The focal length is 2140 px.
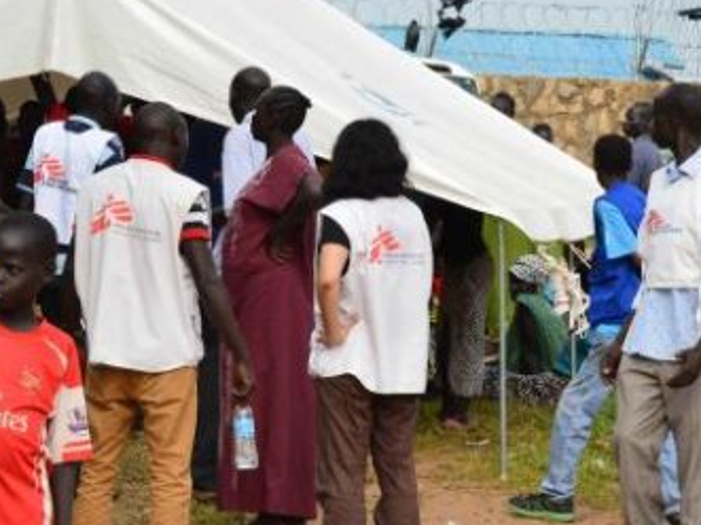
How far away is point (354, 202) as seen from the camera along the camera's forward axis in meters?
6.97

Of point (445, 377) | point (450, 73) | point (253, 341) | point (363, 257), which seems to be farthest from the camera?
point (450, 73)

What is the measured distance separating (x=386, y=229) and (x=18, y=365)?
2.09m

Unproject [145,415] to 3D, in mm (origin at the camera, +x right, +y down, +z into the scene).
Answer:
(-665, 498, 6987)

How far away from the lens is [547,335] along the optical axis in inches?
490

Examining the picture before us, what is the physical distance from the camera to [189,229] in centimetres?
688

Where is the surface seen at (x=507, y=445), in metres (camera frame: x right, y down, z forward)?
(0.78, 0.91, 10.63)

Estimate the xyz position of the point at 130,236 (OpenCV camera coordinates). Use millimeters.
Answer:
(-702, -85, 6877)

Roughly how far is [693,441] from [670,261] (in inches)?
24.3

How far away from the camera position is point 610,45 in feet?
102

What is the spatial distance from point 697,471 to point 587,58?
79.7 ft

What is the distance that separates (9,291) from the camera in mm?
5155

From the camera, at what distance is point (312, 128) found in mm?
9566

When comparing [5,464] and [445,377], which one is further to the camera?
[445,377]

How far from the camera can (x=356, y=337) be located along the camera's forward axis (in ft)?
22.8

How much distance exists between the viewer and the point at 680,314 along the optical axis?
7.16 metres

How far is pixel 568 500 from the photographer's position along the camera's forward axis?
9.09 m

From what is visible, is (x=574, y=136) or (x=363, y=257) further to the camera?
(x=574, y=136)

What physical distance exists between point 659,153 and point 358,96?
196 cm

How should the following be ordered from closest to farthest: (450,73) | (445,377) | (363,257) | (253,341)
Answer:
(363,257)
(253,341)
(445,377)
(450,73)

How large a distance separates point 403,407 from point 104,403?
98cm

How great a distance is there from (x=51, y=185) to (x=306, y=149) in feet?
3.45
